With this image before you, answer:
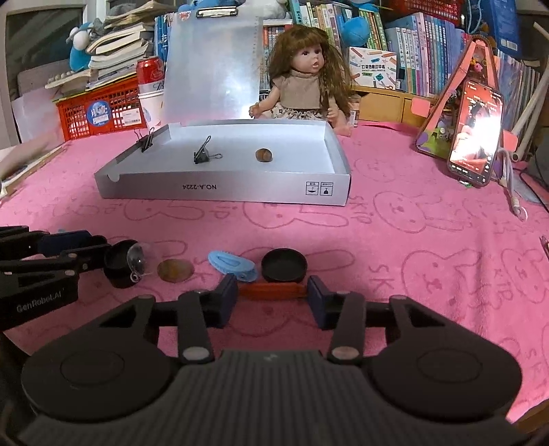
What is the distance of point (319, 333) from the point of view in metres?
0.143

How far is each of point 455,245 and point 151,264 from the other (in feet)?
0.906

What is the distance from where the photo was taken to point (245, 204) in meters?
0.256

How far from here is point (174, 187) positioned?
25.6 centimetres

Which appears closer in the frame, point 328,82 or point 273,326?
point 273,326

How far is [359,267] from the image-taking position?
18.8 centimetres

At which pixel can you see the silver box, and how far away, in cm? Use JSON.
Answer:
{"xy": [223, 189], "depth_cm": 25.3}

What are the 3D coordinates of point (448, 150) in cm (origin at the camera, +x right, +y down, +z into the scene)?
(31.5, -12.1, 36.5)

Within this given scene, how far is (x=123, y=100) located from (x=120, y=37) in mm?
178

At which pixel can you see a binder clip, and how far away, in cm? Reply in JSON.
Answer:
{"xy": [202, 154], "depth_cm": 33.9}

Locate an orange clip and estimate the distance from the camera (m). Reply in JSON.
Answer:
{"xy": [272, 291], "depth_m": 0.163}

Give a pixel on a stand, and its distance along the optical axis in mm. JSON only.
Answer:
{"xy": [438, 136], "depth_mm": 368}

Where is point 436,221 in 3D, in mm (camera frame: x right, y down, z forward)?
(177, 3, 234)

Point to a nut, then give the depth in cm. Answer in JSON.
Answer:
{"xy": [264, 154], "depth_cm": 33.2}

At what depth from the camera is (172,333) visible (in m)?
0.131

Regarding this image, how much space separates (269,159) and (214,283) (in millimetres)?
210

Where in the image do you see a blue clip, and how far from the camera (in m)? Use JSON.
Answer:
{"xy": [231, 262], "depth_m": 0.179}

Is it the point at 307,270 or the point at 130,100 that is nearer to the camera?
the point at 307,270

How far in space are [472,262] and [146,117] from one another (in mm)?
652

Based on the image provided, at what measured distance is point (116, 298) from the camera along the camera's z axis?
16.0cm

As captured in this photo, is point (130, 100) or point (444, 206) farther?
point (130, 100)

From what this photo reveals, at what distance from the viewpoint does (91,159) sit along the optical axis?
416 mm

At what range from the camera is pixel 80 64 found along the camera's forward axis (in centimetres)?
50.3
